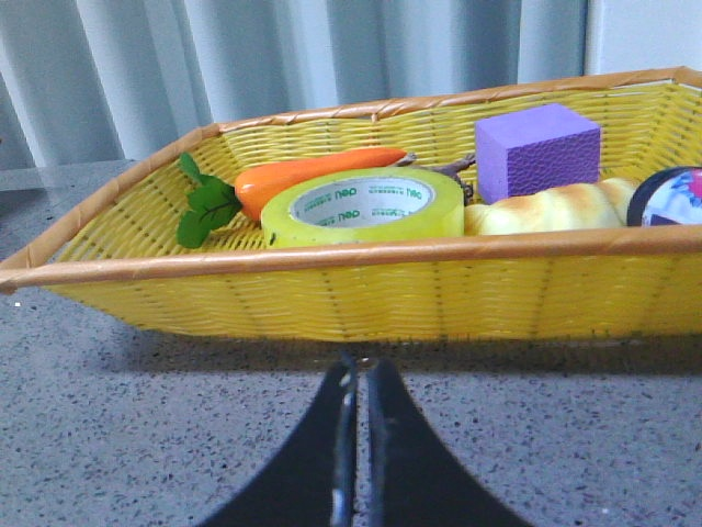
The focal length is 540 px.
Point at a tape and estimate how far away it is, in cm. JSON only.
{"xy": [388, 203], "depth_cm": 33.7}
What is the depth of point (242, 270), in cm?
22.0
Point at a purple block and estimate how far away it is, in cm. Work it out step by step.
Location: (532, 150)
Edges: (477, 162), (600, 137)
Size in pixels = √((600 - 477)² + (162 - 137)²) = 126 px
Physical size ≈ 8.1 cm
Distance from the camera = focal length · physical size / size in pixels = 540 · 8.1 / 126 = 34.7 cm
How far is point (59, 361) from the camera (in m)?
0.296
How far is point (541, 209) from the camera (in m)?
0.285
